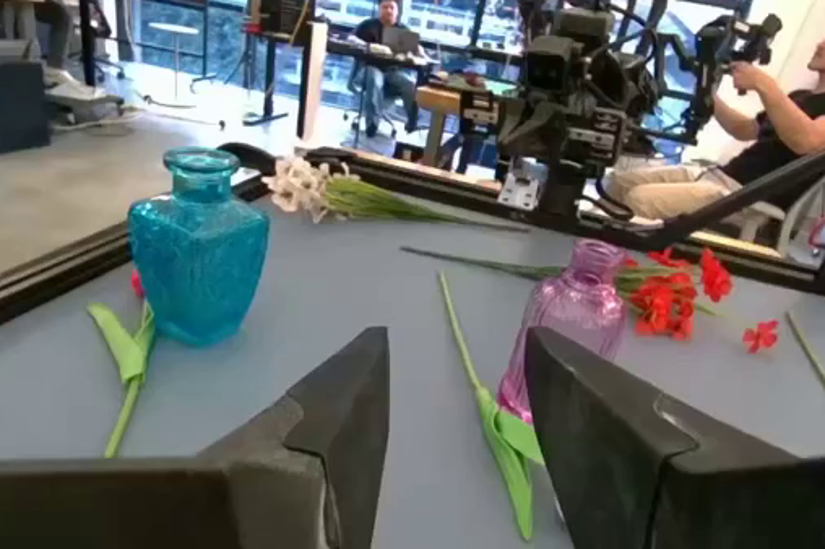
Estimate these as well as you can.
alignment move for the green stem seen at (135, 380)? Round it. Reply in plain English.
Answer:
Aligning the claw with the green stem seen at (135, 380) in the tool frame takes 7 inches left and 5 inches down.
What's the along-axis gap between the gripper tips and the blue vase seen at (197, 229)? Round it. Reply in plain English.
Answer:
In the pointing direction, the distance still to close between the jaws and the blue vase seen at (197, 229) is 8 inches.
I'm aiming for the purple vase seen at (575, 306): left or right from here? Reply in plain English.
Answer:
To bring the tool in line with the purple vase seen at (575, 306), nudge it right.
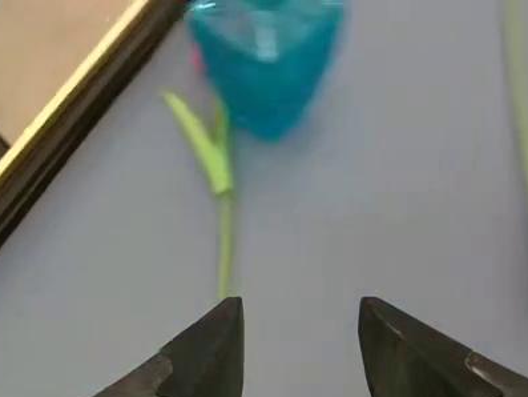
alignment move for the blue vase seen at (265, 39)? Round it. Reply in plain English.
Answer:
Aligning the claw with the blue vase seen at (265, 39) in the tool frame takes 0 inches left and 3 inches up.
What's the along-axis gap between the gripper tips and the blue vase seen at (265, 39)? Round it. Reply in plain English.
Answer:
In the pointing direction, the distance still to close between the jaws and the blue vase seen at (265, 39) is 6 inches.
